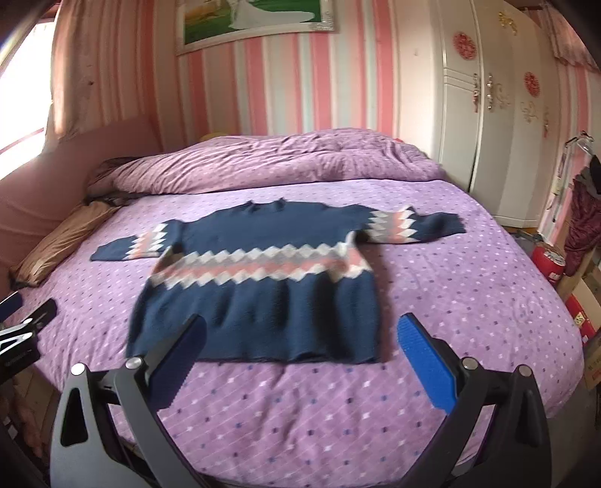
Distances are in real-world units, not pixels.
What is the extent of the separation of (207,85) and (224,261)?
1793mm

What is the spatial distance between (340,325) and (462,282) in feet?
1.042

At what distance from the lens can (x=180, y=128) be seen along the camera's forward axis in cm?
171.4

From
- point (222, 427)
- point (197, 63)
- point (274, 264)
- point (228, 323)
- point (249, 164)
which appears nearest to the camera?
point (222, 427)

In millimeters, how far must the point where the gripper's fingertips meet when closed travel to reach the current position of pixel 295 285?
343

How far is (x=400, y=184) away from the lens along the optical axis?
96.0 cm

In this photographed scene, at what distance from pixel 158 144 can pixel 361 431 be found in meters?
2.448

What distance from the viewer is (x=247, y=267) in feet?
1.744

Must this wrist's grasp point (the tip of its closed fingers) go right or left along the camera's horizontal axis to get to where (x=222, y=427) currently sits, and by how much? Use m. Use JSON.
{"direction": "left", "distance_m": 0.117}

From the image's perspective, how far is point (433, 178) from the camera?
1007 mm

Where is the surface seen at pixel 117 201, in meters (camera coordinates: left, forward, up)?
(1.108, 1.064, 0.278)

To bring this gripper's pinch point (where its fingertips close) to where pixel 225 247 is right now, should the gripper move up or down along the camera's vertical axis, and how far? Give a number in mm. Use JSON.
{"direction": "up", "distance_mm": 36}

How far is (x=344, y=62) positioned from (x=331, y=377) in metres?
1.999

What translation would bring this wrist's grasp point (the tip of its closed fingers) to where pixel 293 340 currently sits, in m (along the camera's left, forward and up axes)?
(0.012, 0.221, -0.113)

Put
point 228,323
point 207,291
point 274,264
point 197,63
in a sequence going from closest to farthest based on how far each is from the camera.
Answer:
point 228,323, point 207,291, point 274,264, point 197,63

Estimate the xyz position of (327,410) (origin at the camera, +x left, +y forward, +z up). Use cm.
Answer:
(-3.8, 26.8, -23.2)

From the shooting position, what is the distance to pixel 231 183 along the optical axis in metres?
0.990

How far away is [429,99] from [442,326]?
141.0 centimetres

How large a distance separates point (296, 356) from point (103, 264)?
72.4 cm

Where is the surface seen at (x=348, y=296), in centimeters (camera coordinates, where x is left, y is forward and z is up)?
(-9.2, 43.0, -9.5)

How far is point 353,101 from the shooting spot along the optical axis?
1577mm

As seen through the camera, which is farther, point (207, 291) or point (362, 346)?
point (207, 291)

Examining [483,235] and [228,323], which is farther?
[483,235]

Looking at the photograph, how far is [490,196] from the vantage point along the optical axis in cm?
130.8

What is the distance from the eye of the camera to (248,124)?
5.639 feet

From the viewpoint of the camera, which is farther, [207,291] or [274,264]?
[274,264]

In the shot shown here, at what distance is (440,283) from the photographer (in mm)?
449
